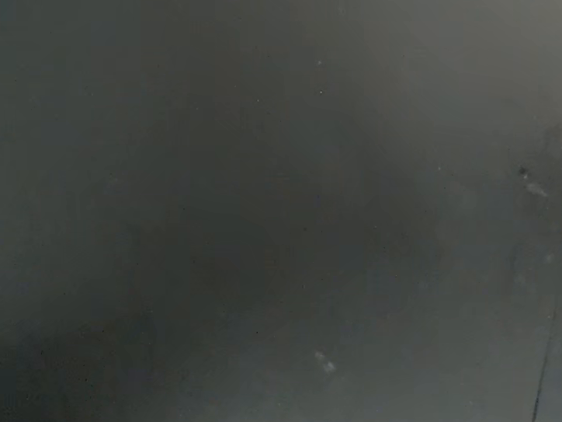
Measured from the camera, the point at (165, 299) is 0.110 m away.
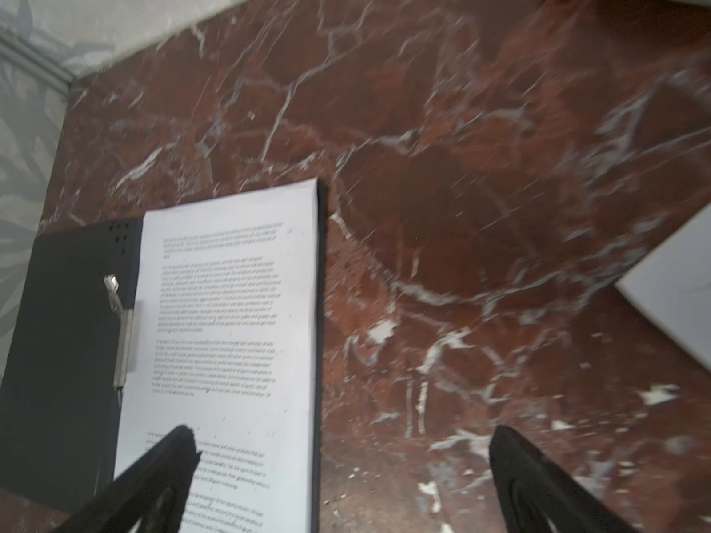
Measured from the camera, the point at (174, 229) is 0.321 m away.
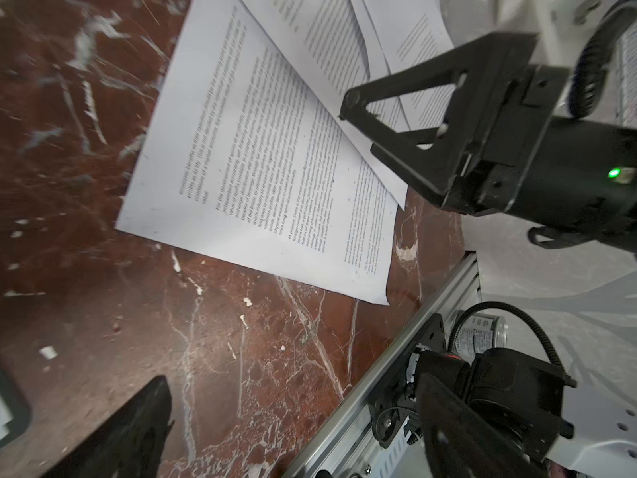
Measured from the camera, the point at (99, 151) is 0.140 m away.
